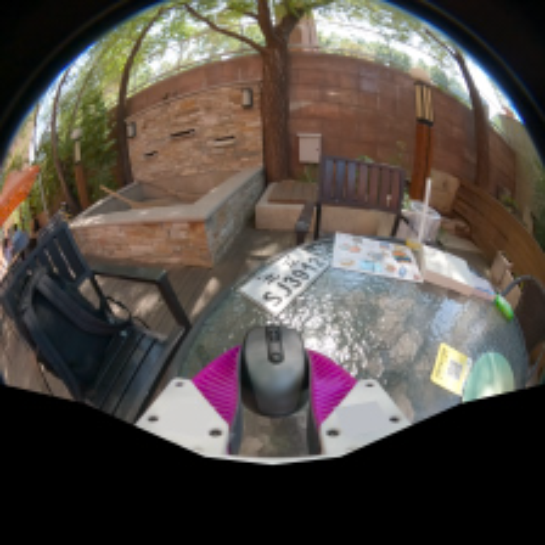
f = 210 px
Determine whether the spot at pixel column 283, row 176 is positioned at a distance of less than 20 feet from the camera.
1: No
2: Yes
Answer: 2
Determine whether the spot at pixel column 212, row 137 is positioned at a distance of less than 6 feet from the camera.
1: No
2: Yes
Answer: 1
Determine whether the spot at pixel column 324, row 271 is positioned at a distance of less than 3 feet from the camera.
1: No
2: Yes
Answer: 2
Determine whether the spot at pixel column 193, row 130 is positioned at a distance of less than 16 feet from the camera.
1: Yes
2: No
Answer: 1
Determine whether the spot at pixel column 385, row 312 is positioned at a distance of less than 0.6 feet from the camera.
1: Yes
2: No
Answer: 2
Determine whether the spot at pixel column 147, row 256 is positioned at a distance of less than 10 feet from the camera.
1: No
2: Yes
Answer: 2
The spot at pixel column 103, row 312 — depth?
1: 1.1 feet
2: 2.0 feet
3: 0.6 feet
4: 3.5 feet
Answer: 2
